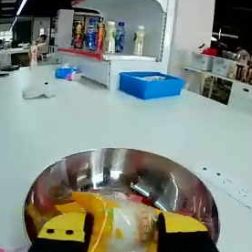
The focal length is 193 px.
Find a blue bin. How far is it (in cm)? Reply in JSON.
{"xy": [150, 85], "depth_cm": 81.1}
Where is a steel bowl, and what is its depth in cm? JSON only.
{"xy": [189, 193], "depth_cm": 21.2}
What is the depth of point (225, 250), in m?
0.198
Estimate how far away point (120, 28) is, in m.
1.151
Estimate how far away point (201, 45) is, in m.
2.881
